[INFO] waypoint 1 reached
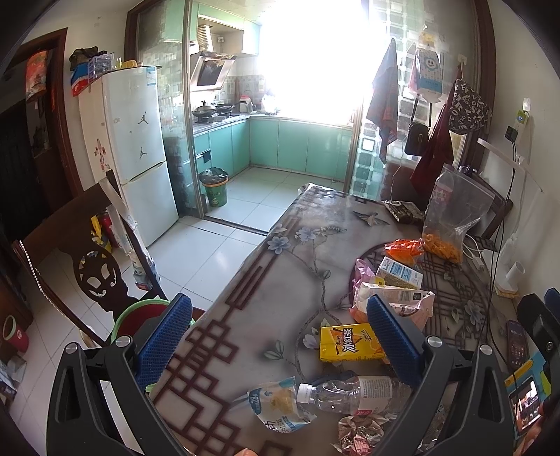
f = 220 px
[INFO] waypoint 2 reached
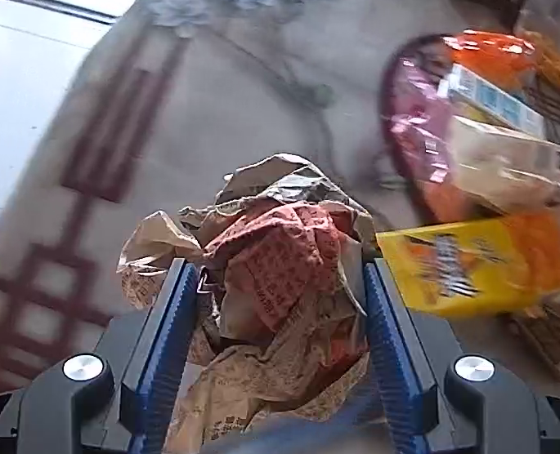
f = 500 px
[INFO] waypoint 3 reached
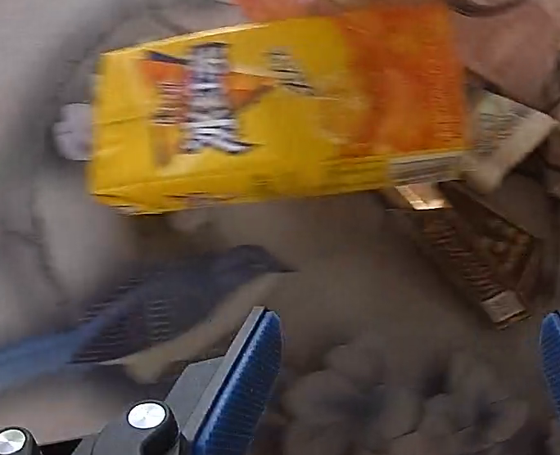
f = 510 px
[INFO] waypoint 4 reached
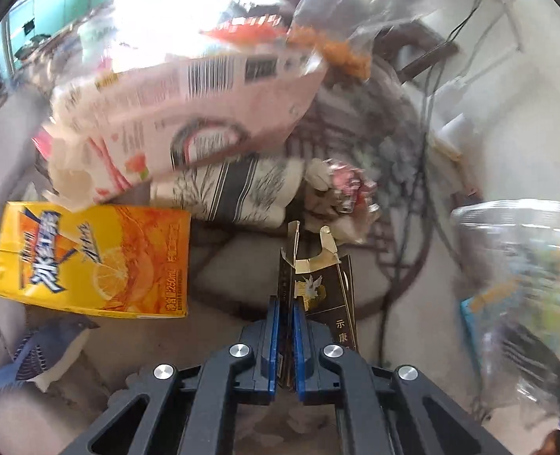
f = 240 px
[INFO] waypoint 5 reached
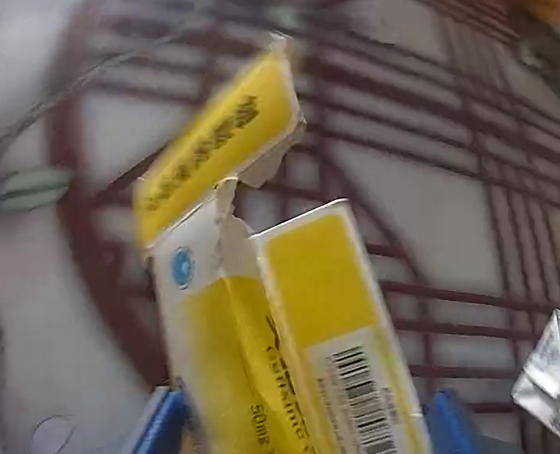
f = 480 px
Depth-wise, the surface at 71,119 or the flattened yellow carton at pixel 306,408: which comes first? flattened yellow carton at pixel 306,408
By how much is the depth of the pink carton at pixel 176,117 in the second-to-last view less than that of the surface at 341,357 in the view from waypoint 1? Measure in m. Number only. 0.197
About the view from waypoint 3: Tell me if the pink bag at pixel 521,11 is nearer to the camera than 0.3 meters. Yes.
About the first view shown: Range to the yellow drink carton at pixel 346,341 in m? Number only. 0.311
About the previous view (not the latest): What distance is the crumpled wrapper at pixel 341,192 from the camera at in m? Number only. 0.148
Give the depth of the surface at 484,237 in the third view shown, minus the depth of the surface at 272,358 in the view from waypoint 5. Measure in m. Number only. 0.105
